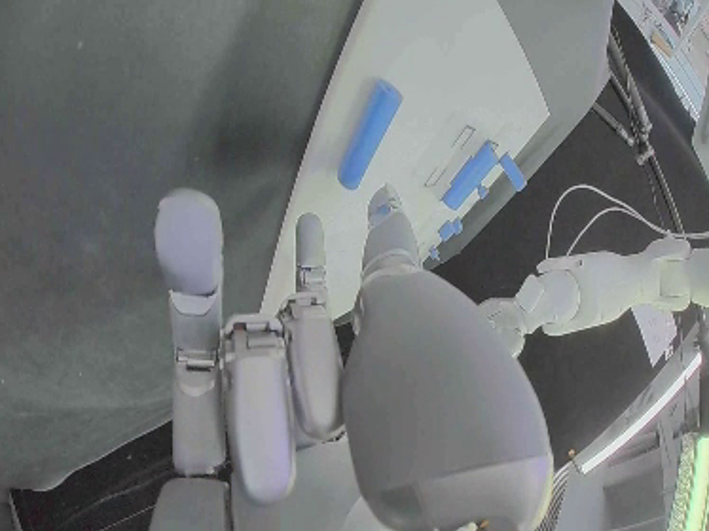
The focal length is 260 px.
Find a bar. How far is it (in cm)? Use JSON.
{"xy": [372, 135], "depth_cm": 11.5}
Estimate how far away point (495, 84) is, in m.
0.162
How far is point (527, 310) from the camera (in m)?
0.395
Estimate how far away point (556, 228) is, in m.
0.666
